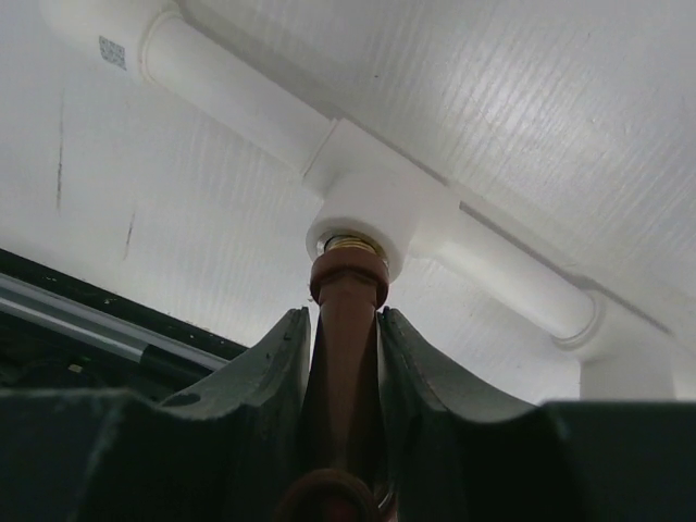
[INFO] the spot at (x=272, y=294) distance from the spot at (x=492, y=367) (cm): 13
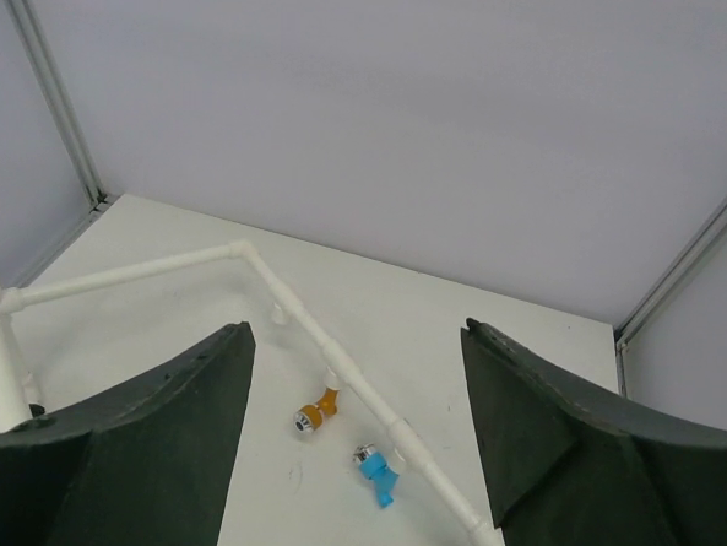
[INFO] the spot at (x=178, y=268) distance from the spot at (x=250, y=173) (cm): 28
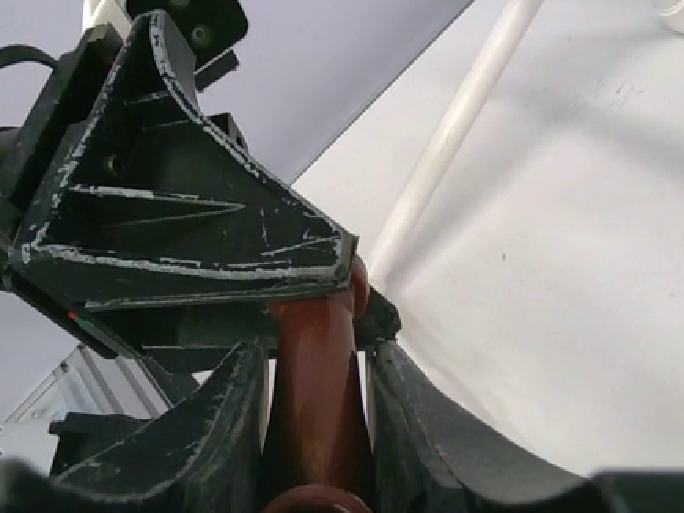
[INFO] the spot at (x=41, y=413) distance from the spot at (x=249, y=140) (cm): 40
